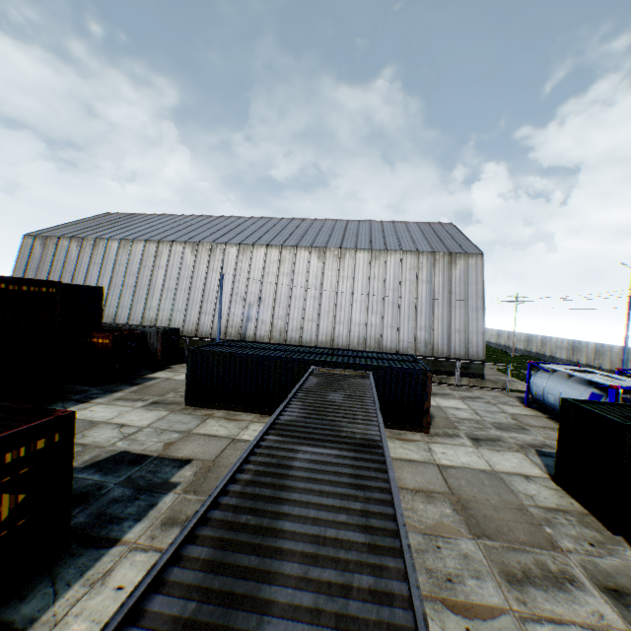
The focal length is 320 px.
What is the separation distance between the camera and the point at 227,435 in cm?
1313

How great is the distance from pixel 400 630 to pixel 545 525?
881 centimetres

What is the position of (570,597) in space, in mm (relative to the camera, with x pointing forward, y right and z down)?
(6418, 5185, 5746)

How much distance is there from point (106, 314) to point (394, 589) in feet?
118

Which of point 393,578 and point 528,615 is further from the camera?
point 528,615

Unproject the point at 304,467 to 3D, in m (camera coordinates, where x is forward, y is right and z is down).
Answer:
(5.21, -0.19, 2.51)

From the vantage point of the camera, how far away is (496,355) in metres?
49.0

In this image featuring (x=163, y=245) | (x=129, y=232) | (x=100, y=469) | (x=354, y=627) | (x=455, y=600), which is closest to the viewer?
(x=354, y=627)

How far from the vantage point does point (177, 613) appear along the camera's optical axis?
265cm

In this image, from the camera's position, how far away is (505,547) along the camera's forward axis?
25.3 ft

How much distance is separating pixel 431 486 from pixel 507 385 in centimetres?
1762

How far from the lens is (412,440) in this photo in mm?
13906

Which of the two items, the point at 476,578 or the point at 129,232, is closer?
the point at 476,578

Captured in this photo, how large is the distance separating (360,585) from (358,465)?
7.77ft

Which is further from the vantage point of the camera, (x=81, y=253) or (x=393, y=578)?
(x=81, y=253)

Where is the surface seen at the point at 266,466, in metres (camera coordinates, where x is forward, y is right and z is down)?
(5.14, -0.80, 2.47)

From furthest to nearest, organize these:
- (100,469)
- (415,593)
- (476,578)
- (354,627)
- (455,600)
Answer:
(100,469), (476,578), (455,600), (415,593), (354,627)

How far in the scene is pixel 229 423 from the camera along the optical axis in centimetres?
1442

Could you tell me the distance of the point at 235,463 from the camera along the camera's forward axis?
4.95 meters

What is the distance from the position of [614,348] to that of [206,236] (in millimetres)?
45924

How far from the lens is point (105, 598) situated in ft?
18.8

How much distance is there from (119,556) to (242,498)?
4.78 m

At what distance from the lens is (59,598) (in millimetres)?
5688
